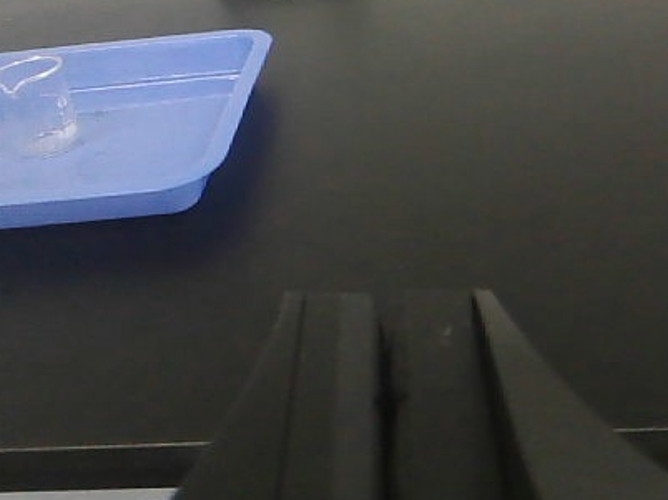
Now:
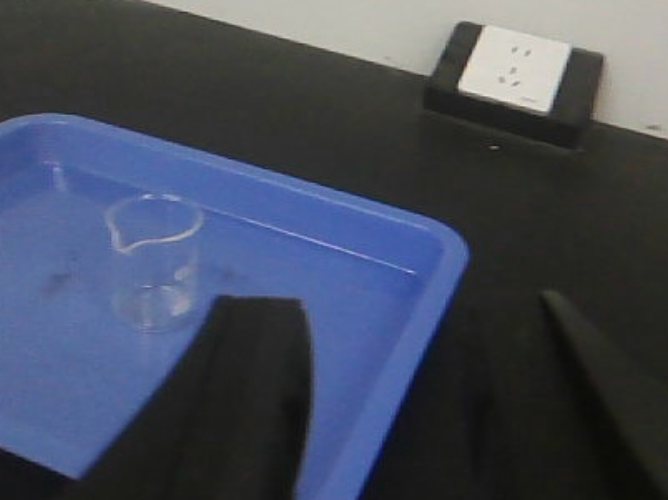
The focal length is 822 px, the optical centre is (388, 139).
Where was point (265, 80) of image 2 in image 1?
[78, 9]
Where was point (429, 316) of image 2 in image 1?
[252, 72]
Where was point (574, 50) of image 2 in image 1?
out of view
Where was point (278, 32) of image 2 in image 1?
out of view
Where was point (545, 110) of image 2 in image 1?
out of view
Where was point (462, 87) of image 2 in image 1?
out of view
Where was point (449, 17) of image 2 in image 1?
out of view
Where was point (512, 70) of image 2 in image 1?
out of view
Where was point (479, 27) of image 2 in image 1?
out of view
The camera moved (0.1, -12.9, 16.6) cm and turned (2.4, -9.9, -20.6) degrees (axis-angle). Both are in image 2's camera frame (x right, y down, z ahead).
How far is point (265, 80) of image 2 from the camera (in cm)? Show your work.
In image 1: (78, 9)
Lens distortion: small
Without the rotation = (78, 9) rotated by (-2.4, 9.9, 20.6) degrees = (286, -23)
Disparity in y = -23 - 80 = -103 px
Pixels from centre = -23 - 139 = -162 px
Depth = (focal length · move down - pixels from centre · move ahead) / disparity = (822 · (-12.9) - (-162) · 16.6) / (-103) = (-10603.8 - (-2689.2)) / (-103) = -7914.6 / (-103) = 76.8 cm
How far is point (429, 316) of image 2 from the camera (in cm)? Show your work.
In image 1: (252, 72)
Lens distortion: small
Without the rotation = (252, 72) rotated by (-2.4, 9.9, 20.6) degrees = (418, 89)
Disparity in y = 89 - 316 = -227 px
Pixels from centre = 89 - 139 = -50 px
Depth = (focal length · move down - pixels from centre · move ahead) / disparity = (822 · (-12.9) - (-50) · 16.6) / (-227) = (-10603.8 - (-830)) / (-227) = -9773.8 / (-227) = 43.1 cm
